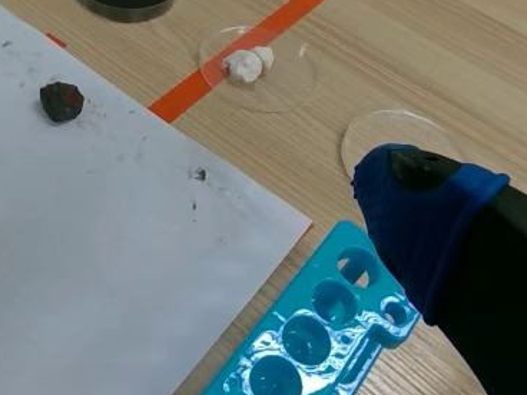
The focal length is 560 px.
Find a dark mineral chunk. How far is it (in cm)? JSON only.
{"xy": [62, 99], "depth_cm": 35.5}
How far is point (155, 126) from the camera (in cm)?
37.0
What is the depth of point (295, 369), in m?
0.268
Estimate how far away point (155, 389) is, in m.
0.269
